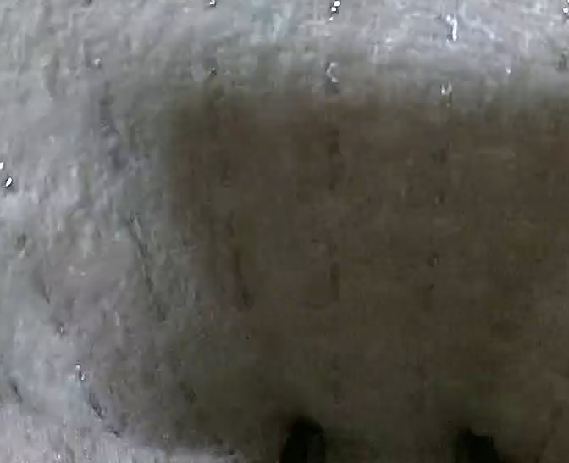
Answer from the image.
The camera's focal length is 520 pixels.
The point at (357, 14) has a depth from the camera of 6.7 cm.
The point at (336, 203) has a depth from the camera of 7.7 cm.
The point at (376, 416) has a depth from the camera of 9.1 cm.
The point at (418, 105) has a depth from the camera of 7.0 cm.
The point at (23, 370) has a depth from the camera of 9.6 cm.
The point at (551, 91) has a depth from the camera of 6.6 cm.
